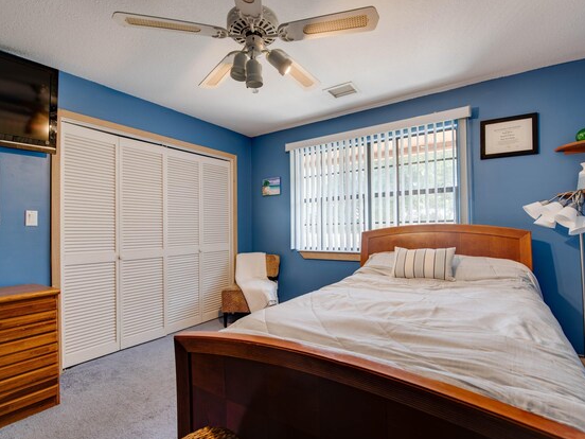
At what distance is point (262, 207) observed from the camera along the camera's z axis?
14.1 feet

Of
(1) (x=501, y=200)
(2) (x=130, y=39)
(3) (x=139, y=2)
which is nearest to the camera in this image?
(3) (x=139, y=2)

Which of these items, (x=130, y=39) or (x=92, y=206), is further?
(x=92, y=206)

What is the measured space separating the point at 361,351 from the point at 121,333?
2717 mm

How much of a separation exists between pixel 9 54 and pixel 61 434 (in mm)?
2615

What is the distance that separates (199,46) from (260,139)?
219 cm

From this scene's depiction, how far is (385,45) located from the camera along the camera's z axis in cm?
216

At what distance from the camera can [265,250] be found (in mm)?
4236

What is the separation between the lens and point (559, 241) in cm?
238

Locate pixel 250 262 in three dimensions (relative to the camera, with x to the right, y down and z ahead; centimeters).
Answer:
(-56, 58, 398)

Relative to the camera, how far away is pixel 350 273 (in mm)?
3435

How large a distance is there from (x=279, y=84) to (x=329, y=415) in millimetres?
2672

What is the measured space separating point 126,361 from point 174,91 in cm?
255

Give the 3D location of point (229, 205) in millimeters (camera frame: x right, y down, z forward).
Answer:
(-855, -196, 4065)

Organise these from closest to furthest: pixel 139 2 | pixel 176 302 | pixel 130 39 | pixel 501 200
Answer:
pixel 139 2 → pixel 130 39 → pixel 501 200 → pixel 176 302

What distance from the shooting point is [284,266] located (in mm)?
4013

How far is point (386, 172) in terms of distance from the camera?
3175 millimetres

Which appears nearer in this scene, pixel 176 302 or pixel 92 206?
pixel 92 206

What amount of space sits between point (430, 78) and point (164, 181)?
2.90m

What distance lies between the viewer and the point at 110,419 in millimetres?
1862

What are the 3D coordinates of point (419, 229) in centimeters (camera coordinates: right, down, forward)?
(123, 10, 280)

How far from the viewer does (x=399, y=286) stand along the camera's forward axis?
2.13m
